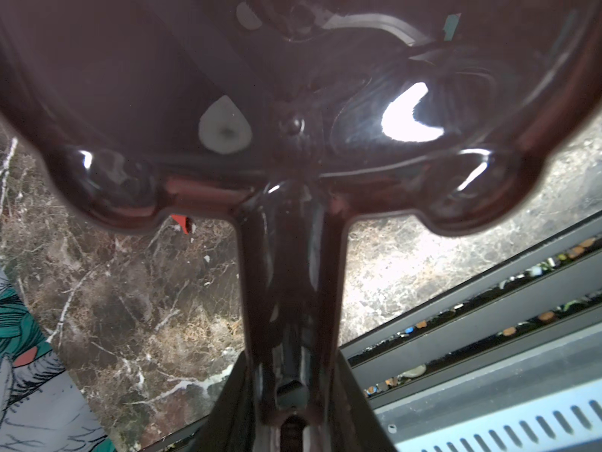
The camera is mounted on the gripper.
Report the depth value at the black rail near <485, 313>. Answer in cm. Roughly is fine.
Around 19 cm
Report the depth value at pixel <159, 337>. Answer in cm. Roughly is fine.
Around 29 cm
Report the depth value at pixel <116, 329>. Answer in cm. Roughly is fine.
Around 31 cm
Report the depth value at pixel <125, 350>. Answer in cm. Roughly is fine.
Around 32 cm
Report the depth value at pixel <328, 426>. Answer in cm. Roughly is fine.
Around 6 cm
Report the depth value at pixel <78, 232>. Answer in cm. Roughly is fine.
Around 30 cm
